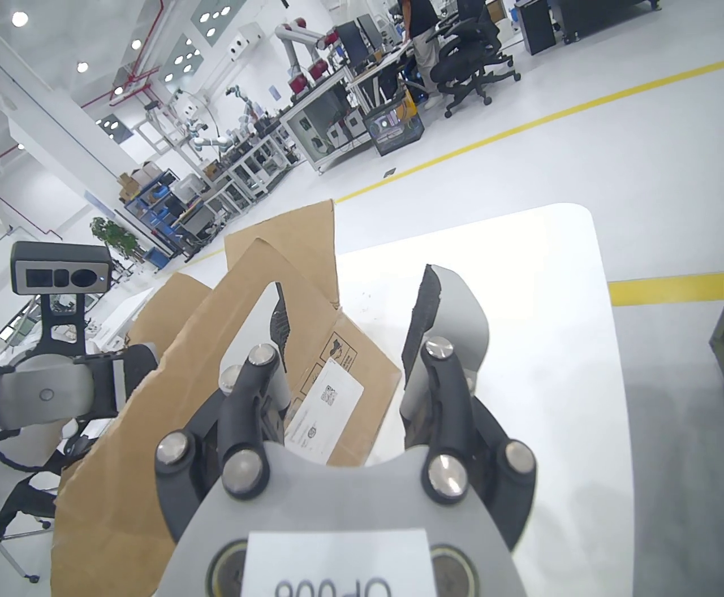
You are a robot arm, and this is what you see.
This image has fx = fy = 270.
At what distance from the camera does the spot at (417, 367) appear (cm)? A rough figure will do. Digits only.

8

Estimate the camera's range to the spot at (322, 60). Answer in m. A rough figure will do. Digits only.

3.51

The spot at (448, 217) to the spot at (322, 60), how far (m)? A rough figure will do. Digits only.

3.40

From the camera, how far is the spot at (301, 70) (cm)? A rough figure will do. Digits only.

342

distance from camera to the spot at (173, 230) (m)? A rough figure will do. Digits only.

4.76

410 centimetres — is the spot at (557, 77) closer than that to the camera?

Yes

